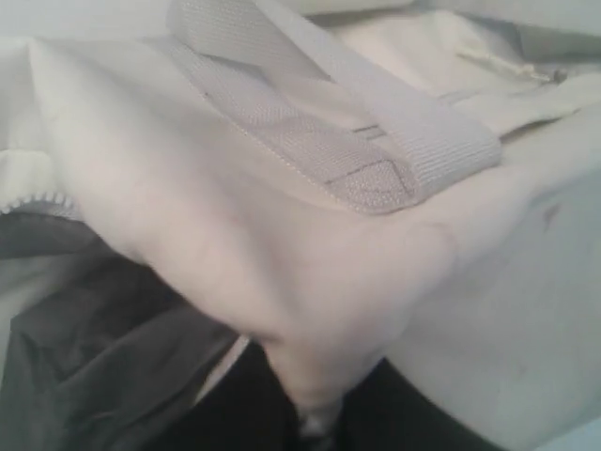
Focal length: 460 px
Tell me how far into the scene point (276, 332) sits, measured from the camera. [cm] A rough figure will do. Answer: 9 centimeters.
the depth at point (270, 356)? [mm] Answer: 87 millimeters.
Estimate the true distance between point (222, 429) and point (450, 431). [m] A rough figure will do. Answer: 0.03 meters.
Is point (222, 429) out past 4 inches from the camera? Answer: Nope.
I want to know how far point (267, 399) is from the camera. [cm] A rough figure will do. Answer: 7 centimeters.
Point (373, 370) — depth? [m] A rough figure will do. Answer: 0.08 meters.
